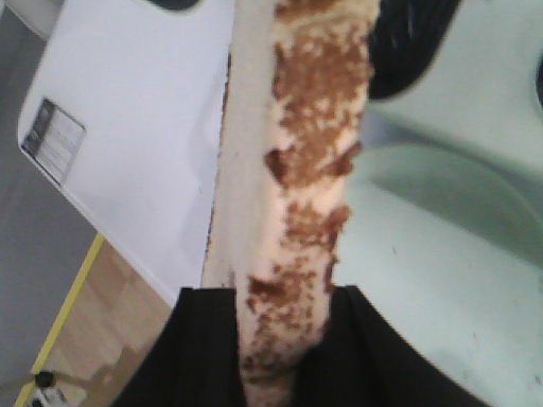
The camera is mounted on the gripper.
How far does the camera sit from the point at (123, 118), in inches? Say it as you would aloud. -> Twenty inches.
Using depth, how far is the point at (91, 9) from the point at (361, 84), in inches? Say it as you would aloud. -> Twenty-four inches.
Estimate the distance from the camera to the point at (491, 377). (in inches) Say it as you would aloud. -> Ten inches.
